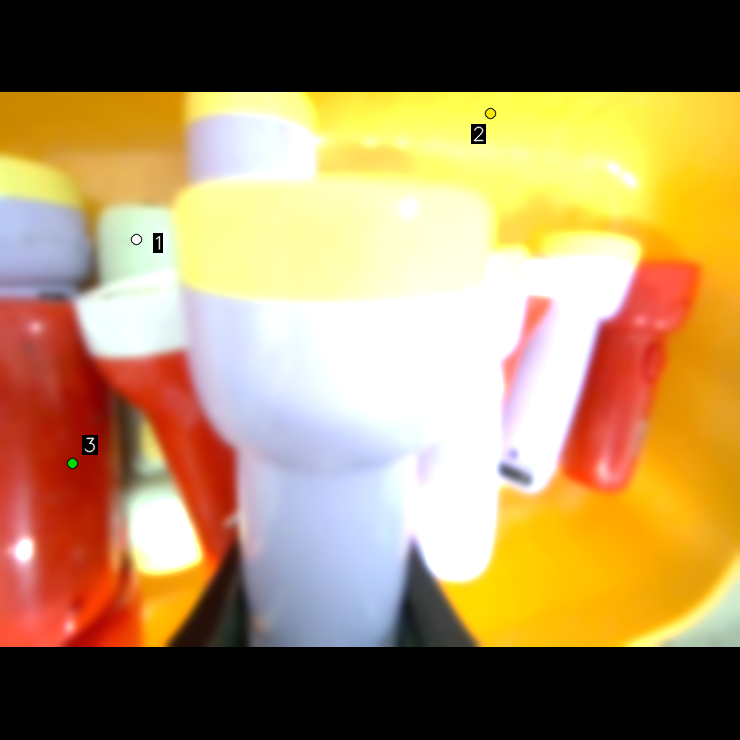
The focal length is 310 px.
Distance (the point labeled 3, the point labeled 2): 20.2 cm
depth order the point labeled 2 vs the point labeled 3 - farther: the point labeled 2
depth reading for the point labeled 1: 9.0 cm
